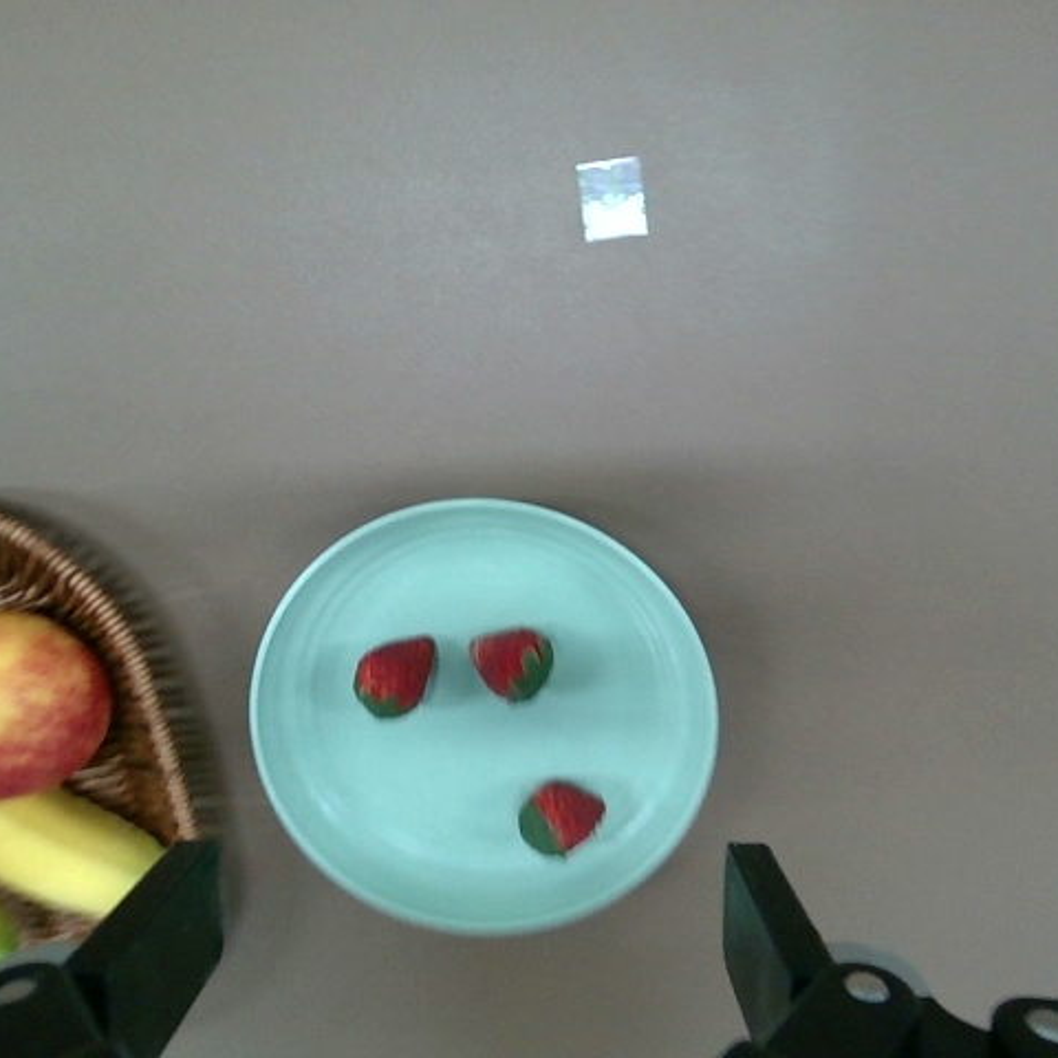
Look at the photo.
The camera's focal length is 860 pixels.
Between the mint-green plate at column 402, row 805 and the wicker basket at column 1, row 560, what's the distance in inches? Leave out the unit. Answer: 8.0
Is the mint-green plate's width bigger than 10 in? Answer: No.
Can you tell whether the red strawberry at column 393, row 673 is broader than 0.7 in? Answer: Yes.
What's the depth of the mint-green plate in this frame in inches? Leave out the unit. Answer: 15.4
